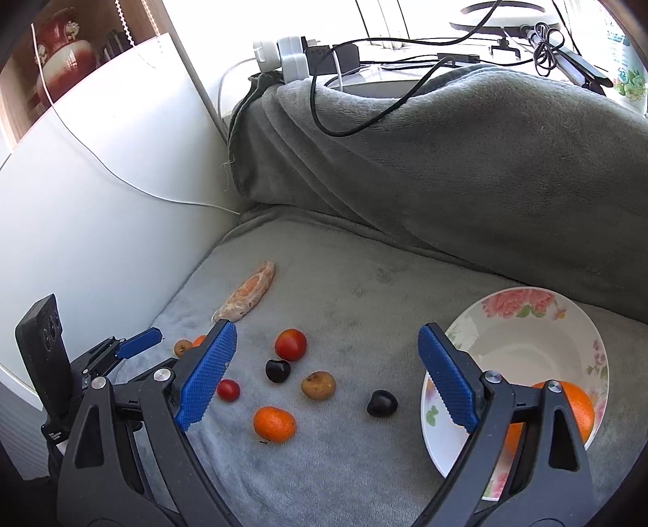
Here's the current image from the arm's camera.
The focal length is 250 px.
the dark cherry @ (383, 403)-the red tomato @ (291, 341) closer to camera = dark cherry
